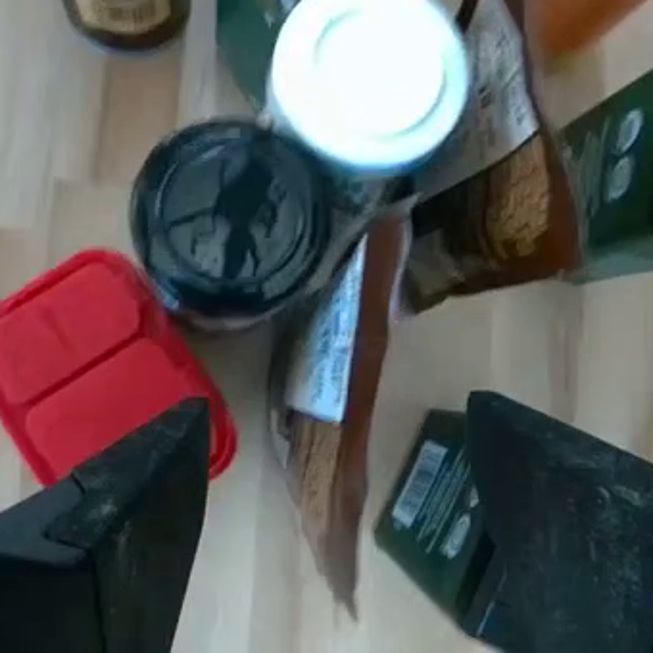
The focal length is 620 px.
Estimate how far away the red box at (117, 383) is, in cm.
14.7
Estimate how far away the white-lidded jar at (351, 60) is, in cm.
13.9
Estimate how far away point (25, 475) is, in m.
0.225
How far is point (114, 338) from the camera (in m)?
0.153
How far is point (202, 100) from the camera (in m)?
0.243
